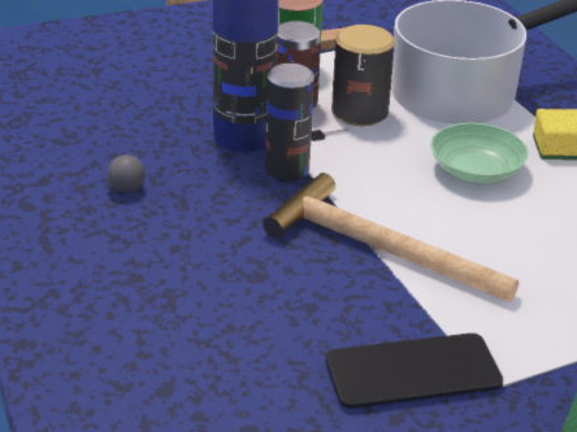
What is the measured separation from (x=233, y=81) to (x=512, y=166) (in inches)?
13.75

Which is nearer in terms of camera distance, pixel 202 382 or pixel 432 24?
pixel 202 382

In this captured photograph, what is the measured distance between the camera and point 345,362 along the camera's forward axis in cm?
118.3

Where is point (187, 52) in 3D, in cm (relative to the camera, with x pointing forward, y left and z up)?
(171.1, 14.0, 22.7)

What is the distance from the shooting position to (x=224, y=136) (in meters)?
1.50

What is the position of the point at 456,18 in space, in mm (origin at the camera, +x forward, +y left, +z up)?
(1664, -229, 268)

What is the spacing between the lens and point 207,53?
1.71 metres

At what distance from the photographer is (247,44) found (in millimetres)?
1415

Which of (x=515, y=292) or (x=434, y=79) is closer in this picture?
(x=515, y=292)

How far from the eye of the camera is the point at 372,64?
59.19 inches

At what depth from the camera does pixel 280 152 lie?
142.3cm

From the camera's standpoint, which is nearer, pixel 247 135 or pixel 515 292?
pixel 515 292

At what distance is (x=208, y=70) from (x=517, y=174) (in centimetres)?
45.5

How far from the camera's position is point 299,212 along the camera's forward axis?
4.483ft

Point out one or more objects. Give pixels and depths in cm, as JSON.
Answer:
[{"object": "can", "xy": [363, 74], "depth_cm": 151.1}, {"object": "ball", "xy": [126, 174], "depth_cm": 139.8}]

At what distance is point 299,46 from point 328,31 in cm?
23.3

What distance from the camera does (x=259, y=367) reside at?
119.0 centimetres

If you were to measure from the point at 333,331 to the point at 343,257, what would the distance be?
0.12m
